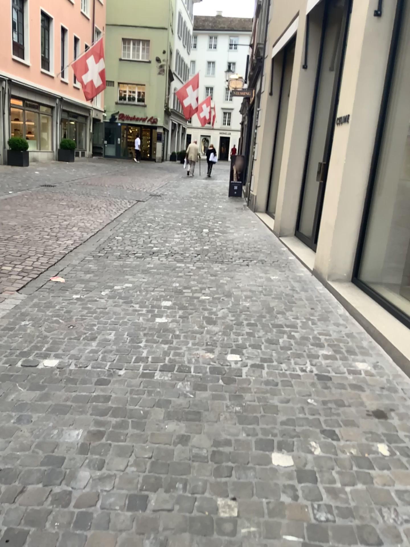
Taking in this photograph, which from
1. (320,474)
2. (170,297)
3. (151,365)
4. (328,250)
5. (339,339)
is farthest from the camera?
(328,250)

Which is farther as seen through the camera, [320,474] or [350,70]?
[350,70]

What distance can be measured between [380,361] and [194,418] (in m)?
1.52

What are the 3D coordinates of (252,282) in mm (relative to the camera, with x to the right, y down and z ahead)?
(487, 148, 4598)

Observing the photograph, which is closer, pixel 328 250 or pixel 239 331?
pixel 239 331

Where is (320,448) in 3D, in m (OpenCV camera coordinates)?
(0.55, 0.86, 2.14)

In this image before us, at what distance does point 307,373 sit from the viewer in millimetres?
2867

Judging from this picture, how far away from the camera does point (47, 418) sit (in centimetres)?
226

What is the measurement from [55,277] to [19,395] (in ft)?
6.81

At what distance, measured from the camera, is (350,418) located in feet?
7.90

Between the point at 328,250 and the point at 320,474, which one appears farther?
the point at 328,250

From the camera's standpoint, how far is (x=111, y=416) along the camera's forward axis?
2.31 meters

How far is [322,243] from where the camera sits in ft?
15.8

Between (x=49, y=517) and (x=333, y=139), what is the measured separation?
421cm

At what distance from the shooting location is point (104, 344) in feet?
10.3

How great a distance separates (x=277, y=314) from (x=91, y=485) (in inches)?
92.0

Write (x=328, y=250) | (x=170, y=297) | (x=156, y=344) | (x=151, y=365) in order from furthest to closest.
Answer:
(x=328, y=250), (x=170, y=297), (x=156, y=344), (x=151, y=365)

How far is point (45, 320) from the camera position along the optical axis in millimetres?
3467

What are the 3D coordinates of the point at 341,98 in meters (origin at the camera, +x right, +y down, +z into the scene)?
(1.36, -1.67, 4.47)

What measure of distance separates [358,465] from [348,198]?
3042 millimetres

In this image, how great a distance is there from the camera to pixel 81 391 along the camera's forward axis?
2525mm

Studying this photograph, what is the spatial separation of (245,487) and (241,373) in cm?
98

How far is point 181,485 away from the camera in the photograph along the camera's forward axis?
186cm
